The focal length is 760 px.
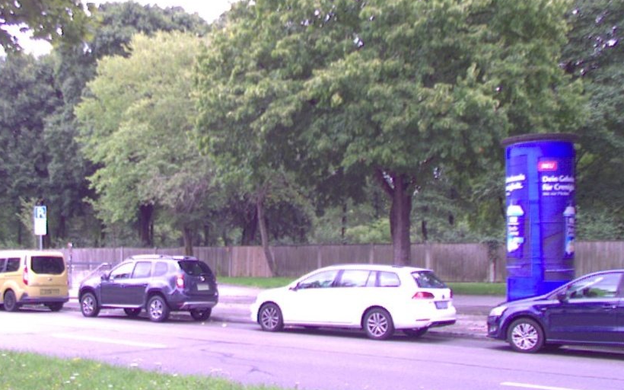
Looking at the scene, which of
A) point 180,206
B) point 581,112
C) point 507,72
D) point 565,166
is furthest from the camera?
point 180,206

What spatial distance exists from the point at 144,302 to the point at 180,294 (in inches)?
49.6

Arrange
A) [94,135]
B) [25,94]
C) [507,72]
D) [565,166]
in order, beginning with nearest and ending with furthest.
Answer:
[565,166] < [507,72] < [94,135] < [25,94]

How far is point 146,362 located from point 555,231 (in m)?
9.35

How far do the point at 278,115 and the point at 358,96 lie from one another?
2.19 metres

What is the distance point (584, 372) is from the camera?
36.1 ft

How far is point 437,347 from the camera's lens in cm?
1439

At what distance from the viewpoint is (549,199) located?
54.0ft

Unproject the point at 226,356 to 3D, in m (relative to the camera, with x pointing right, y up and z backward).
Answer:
(-1.37, -2.51, -11.94)

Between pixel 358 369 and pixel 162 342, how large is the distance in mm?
5144

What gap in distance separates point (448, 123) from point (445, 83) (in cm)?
454

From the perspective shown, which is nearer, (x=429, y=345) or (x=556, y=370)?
(x=556, y=370)

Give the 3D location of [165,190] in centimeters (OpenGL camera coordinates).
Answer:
(-670, 23, -3415)

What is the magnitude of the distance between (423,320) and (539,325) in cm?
224

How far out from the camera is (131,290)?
19121 mm

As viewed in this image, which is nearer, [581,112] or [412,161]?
[412,161]

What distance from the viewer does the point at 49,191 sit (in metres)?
59.3

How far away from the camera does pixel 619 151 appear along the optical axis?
3458cm

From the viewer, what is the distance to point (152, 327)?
1843 cm

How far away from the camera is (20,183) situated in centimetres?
5875

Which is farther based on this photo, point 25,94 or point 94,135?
point 25,94

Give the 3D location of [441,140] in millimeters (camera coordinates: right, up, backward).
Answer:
(3387, 1375, -20817)

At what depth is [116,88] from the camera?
39661mm
